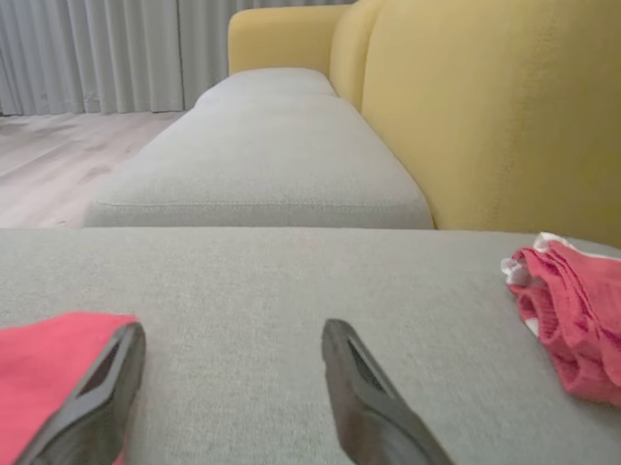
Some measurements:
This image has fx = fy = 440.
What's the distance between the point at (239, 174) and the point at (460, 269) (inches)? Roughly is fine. about 17 in
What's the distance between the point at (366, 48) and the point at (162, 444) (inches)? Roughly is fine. about 67 in
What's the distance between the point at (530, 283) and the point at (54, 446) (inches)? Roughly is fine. about 13 in
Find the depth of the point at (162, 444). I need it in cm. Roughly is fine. about 20 cm
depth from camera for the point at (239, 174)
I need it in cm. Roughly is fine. about 73 cm
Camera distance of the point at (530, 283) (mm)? about 330 mm
